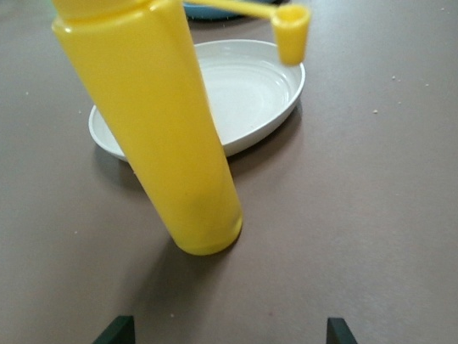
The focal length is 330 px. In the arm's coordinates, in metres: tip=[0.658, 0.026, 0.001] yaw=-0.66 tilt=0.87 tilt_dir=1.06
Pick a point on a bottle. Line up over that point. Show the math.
Bottle: pixel (164, 127)
Where the gripper would land: (235, 327)
Error right in the picture ≈ -0.009 m
Error up in the picture ≈ 0.045 m
Picture right, in the arm's axes = (cos(yaw), sin(yaw)) = (cos(-0.66), sin(-0.66)) = (0.790, -0.613)
Picture up, in the arm's axes = (-sin(yaw), cos(yaw)) = (0.613, 0.790)
Move = error right × picture right + error up × picture up = -0.009 × (0.790, -0.613) + 0.045 × (0.613, 0.790) = (0.020, 0.041) m
New position = tip + move = (0.658, 0.026) + (0.020, 0.041) = (0.678, 0.067) m
Distance to move = √(0.020² + 0.041²) = 0.046 m
Lined up already (within 0.02 m)? 0.046 ≥ 0.02, so no
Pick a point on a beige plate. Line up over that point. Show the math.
Beige plate: pixel (237, 93)
Where the gripper would land: (235, 327)
Error right in the picture ≈ -0.004 m
Error up in the picture ≈ 0.227 m
Picture right, in the arm's axes = (cos(yaw), sin(yaw)) = (cos(-0.66), sin(-0.66)) = (0.790, -0.613)
Picture up, in the arm's axes = (-sin(yaw), cos(yaw)) = (0.613, 0.790)
Move = error right × picture right + error up × picture up = -0.004 × (0.790, -0.613) + 0.227 × (0.613, 0.790) = (0.136, 0.182) m
New position = tip + move = (0.658, 0.026) + (0.136, 0.182) = (0.794, 0.208) m
Distance to move = √(0.136² + 0.182²) = 0.227 m
Lined up already (within 0.02 m)? 0.227 ≥ 0.02, so no
